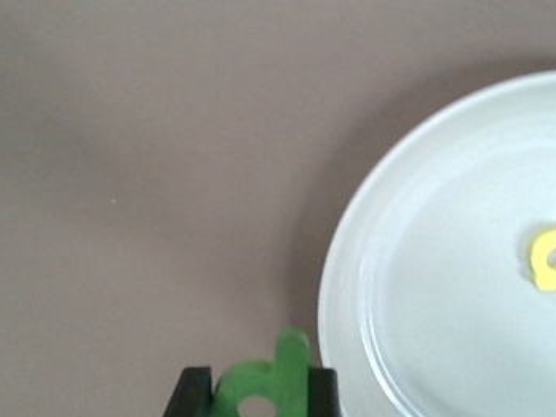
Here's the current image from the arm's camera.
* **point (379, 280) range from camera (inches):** 10.3
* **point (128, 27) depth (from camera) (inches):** 10.1
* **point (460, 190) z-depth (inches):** 10.0
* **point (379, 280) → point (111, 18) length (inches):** 6.2
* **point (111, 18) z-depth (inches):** 10.1
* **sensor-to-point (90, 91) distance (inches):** 10.4
